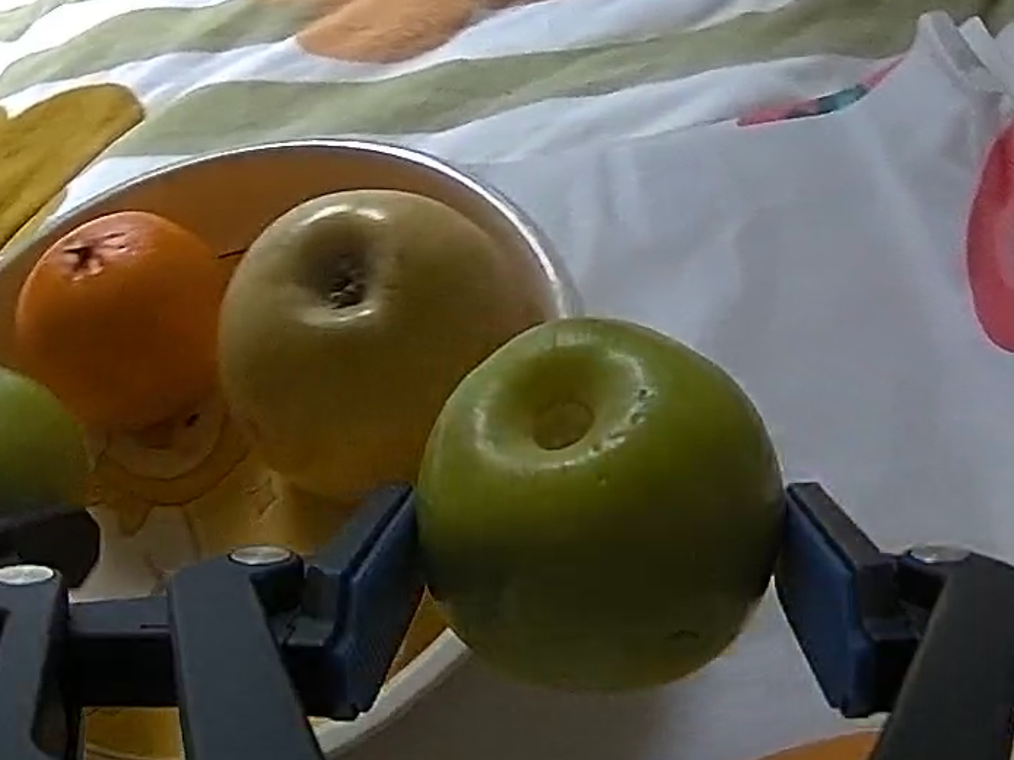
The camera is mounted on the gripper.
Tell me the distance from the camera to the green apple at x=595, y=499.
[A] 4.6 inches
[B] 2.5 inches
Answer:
[A]
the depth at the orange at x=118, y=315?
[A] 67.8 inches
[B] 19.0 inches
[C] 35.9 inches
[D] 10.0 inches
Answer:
[D]
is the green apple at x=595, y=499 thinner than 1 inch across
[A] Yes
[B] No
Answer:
[B]
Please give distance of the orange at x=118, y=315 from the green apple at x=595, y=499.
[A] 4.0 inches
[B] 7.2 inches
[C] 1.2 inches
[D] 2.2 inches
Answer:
[B]
